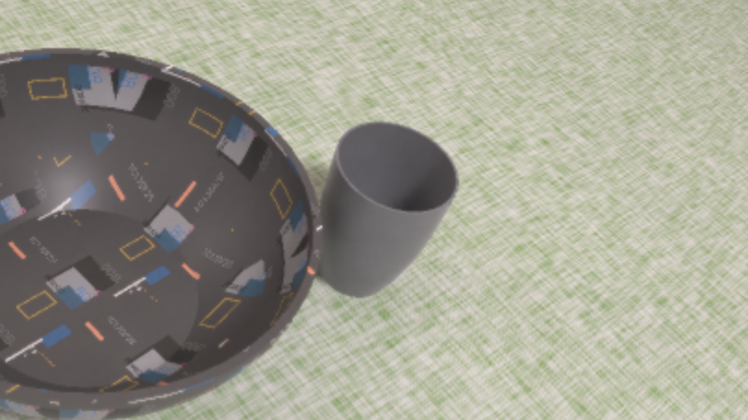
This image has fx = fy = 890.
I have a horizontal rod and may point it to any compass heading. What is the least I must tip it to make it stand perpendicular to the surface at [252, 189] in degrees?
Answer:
29 deg
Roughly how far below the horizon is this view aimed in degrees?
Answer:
44 deg
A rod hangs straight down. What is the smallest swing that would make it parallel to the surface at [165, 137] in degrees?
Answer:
33 deg
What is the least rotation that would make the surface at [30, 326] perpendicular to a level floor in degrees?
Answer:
90 deg
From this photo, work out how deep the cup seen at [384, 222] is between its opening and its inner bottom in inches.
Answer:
2.4 inches
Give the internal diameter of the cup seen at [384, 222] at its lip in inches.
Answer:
2.0 inches
